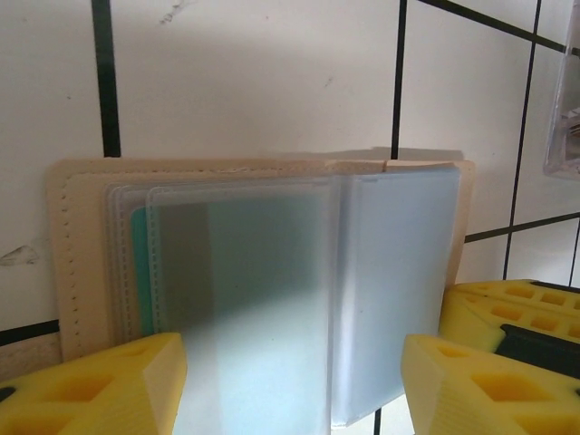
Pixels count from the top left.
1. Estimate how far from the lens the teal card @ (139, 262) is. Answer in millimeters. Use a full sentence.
The teal card @ (139, 262) has a depth from the camera of 88 mm.
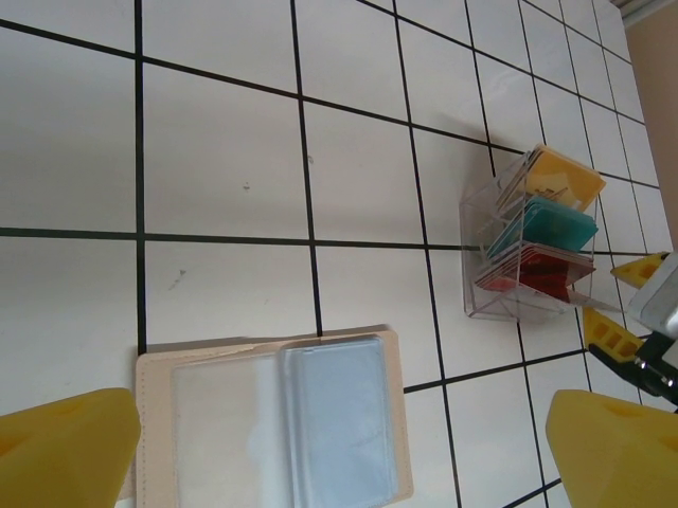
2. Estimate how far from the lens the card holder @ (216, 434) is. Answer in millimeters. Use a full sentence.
The card holder @ (216, 434) has a depth from the camera of 205 mm.
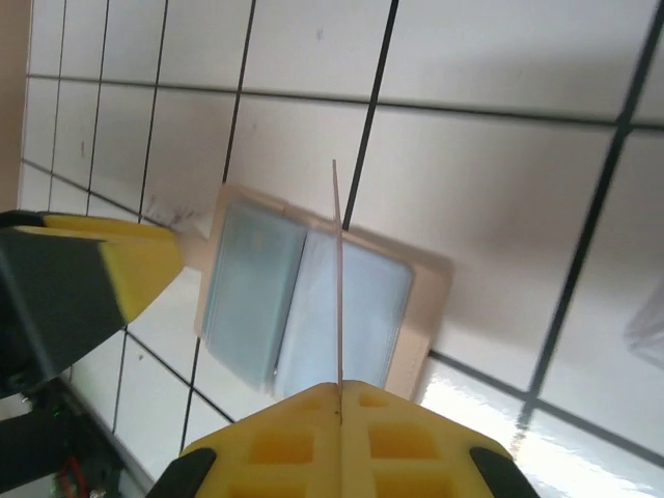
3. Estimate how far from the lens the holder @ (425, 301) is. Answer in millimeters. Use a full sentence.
The holder @ (425, 301) has a depth from the camera of 173 mm.
